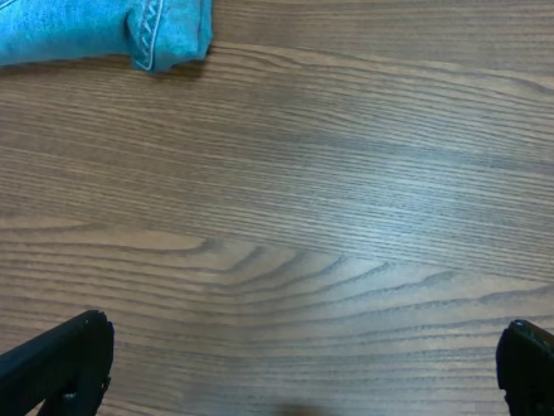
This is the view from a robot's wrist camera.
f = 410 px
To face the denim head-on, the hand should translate 21.3cm left and 5.9cm up.
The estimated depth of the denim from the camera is 28.3cm.
